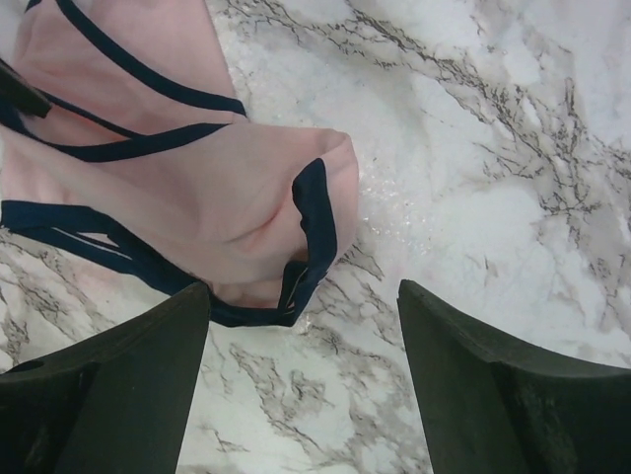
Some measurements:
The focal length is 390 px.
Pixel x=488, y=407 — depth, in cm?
approx. 7.1 centimetres
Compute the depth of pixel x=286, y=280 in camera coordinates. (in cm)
approx. 19.9 centimetres
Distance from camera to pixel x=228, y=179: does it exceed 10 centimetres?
yep
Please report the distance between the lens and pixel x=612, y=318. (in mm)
approx. 246 millimetres
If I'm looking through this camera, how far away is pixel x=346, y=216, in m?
approx. 0.180 metres
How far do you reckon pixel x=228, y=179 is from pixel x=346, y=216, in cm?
approx. 6.0 centimetres
